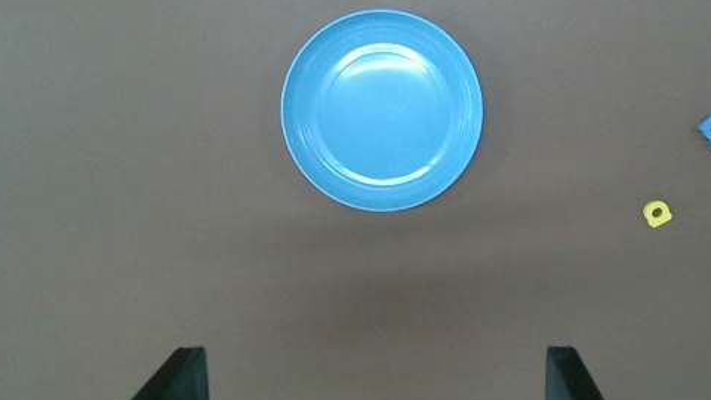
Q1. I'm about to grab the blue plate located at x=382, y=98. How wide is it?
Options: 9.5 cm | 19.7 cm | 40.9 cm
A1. 19.7 cm

